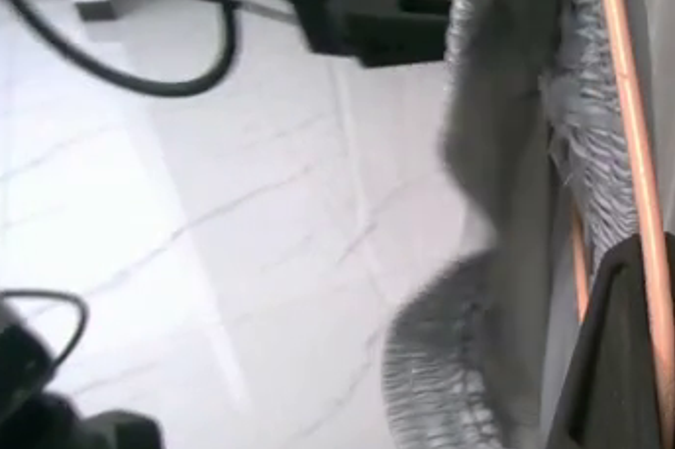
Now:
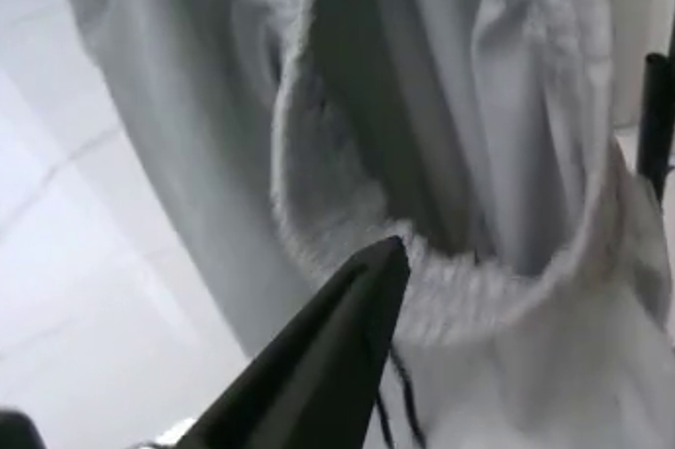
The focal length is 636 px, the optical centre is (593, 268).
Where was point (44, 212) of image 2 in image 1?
[164, 263]
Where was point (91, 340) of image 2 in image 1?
[175, 381]
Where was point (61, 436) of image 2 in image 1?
out of view
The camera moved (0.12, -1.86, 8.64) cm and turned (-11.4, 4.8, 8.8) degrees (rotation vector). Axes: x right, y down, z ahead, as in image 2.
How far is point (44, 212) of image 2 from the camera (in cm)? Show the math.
In image 1: (164, 263)
Lens distortion: too large to triangulate
Depth by eye ≈ 148.1 cm
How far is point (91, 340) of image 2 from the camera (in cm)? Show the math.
In image 1: (175, 381)
Lens distortion: too large to triangulate
Depth by eye ≈ 126.5 cm
